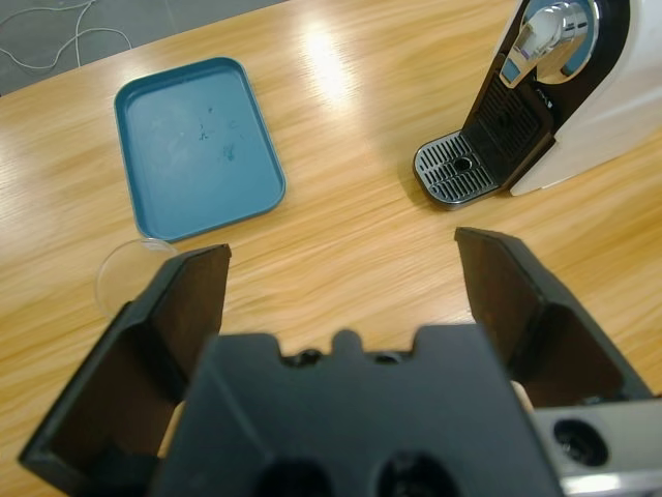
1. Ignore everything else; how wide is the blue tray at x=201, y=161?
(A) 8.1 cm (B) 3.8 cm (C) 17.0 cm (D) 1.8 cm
C
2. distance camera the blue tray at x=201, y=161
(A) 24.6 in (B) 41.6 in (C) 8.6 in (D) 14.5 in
D
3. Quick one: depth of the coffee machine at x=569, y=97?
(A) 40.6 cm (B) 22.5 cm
B
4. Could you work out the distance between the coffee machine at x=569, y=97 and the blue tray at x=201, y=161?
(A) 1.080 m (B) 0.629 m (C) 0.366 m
C
